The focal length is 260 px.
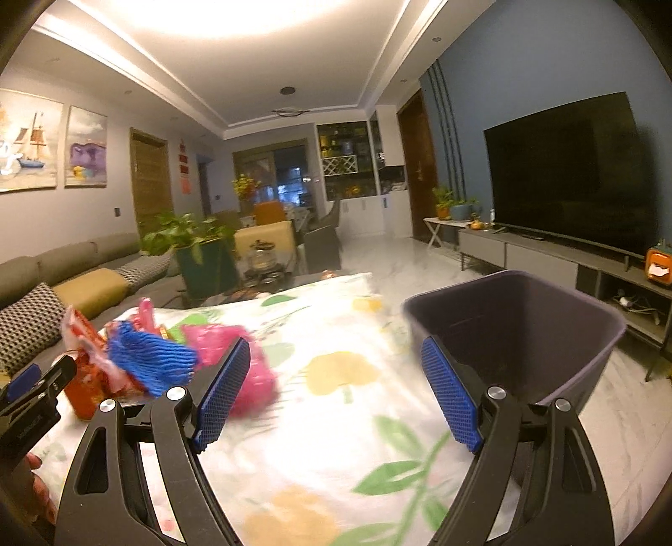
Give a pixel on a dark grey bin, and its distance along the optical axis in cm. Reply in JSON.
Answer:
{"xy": [516, 336], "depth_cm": 33.8}

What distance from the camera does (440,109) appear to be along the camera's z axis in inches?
97.76

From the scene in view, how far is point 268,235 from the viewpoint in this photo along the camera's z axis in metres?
2.156

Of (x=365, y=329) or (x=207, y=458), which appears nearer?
(x=207, y=458)

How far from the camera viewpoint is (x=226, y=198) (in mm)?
4761

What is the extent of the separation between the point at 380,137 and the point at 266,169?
2.276 metres

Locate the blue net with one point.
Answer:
[153, 357]

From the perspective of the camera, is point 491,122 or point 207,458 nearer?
point 207,458

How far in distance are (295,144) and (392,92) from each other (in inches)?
84.12

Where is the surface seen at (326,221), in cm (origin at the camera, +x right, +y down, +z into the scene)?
(-13.2, -81.7, 385.4)

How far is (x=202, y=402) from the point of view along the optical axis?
6.7 centimetres

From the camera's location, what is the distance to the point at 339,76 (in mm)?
2929

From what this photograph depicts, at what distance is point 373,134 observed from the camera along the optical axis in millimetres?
4439

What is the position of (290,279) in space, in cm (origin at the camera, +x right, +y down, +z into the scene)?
(-19.8, 1.8, 114.0)

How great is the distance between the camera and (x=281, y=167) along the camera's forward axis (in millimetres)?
4704

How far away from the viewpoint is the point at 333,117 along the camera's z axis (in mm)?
4366

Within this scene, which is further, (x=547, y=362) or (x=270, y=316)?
(x=270, y=316)

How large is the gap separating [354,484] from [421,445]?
0.063 m

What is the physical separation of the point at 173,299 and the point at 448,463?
1.657m

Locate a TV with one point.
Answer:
(566,172)
